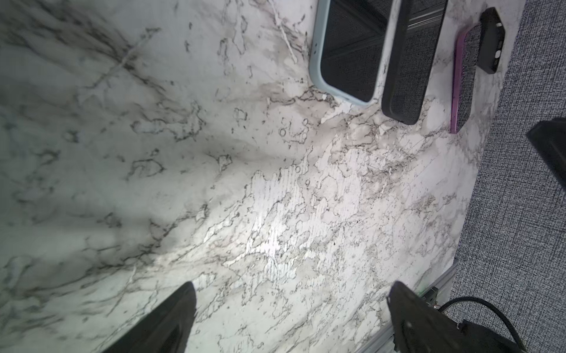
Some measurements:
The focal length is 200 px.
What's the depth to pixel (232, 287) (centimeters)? It's roughly 14.4 cm from the lens.
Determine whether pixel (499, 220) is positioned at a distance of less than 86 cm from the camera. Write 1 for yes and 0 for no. 1
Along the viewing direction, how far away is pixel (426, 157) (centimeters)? It's about 30.8 cm away.
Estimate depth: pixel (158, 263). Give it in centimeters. It's about 11.2 cm away.
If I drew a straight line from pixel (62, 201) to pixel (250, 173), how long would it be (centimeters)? Roughly 8.8 cm in a straight line.
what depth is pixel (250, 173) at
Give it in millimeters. Pixel (250, 173) sits about 135 mm away.
